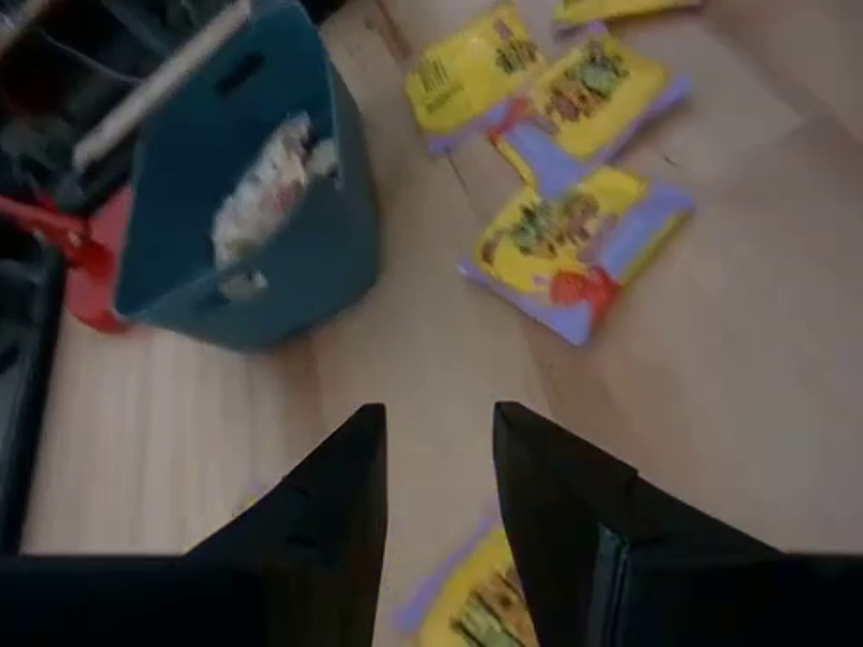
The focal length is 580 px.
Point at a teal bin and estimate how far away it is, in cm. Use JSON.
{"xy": [265, 79], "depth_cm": 40.0}
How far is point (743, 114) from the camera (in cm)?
24.2
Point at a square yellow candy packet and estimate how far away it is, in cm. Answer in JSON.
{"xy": [565, 248], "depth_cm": 25.1}
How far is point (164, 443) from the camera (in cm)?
37.0
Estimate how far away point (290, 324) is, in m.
0.32
